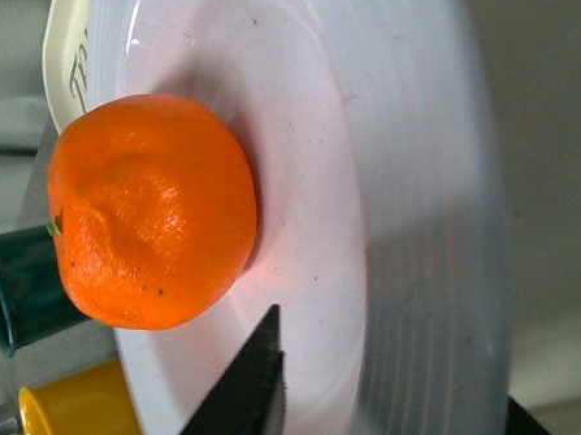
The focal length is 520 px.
Once the photo is flipped top to bottom, which side of the frame holds the orange near (152, 194), left or right? -> left
The plate near (384, 375) should sit in the middle of the final image. Trimming is not allowed, only adding canvas: which side, right or left? -> right
Suppose the plate near (384, 375) moved straight down the image without any sideways drift. Would it end up in the right half of the frame? -> yes
